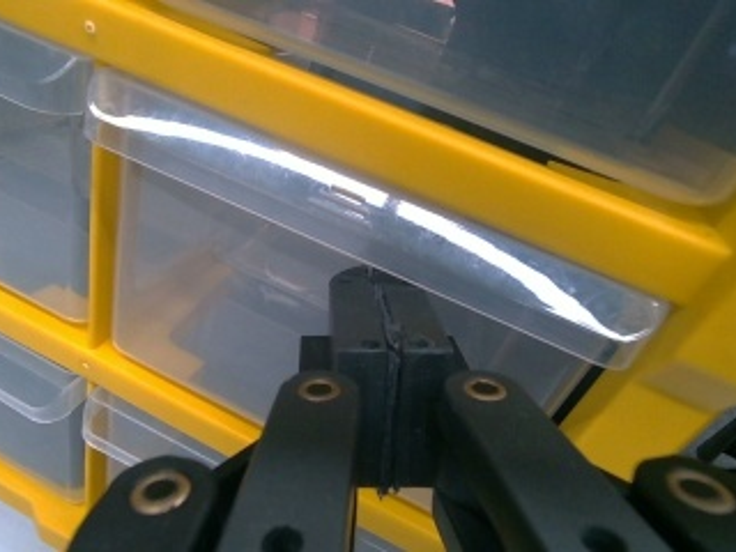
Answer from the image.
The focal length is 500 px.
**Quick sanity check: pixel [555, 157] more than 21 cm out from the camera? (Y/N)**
N

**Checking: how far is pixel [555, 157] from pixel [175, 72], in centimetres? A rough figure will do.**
7 cm

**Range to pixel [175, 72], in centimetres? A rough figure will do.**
9 cm

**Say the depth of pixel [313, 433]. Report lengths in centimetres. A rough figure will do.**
6 cm

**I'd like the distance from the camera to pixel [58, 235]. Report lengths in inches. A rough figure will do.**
5 in

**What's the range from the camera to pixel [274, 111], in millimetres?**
91 mm

